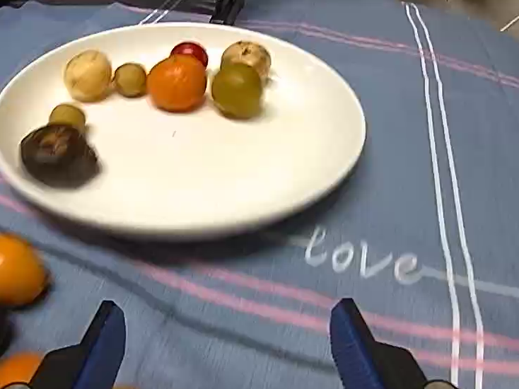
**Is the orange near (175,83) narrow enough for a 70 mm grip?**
Yes

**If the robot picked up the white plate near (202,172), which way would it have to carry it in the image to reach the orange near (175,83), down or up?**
up

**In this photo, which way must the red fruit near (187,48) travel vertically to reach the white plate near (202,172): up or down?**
down

